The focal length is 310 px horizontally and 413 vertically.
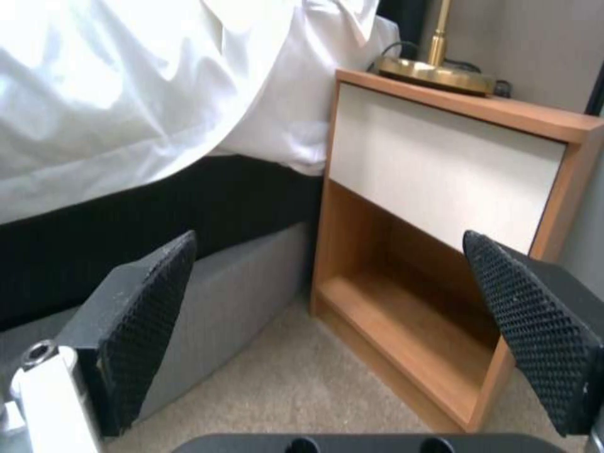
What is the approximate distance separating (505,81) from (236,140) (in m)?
0.598

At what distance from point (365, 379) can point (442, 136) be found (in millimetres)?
403

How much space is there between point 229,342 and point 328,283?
0.266 meters

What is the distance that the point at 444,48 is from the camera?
0.587 m

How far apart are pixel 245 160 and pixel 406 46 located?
491 millimetres

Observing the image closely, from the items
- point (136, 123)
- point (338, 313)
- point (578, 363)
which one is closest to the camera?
point (578, 363)

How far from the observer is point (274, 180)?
58.9 cm

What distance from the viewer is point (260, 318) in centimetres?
69.6

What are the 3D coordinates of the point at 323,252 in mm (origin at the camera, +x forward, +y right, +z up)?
(726, 52, -44)

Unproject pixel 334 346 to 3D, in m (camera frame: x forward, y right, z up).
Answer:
(0.707, 0.075, -0.206)

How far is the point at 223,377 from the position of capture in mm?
607

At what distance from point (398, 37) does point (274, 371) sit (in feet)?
2.116

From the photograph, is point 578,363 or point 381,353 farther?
point 381,353

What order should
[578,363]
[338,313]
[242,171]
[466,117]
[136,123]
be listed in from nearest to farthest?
[578,363], [136,123], [466,117], [242,171], [338,313]

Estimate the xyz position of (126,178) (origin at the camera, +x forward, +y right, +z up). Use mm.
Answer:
(351, -202, 43)

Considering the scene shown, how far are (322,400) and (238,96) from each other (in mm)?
451

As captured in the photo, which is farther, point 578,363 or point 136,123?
point 136,123

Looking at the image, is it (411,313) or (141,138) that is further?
(411,313)

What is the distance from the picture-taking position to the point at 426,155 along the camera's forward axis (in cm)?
48.6

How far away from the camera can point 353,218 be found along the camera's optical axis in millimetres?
758

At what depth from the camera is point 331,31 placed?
0.567 meters

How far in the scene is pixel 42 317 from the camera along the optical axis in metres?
0.386

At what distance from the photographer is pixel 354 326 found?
0.679m
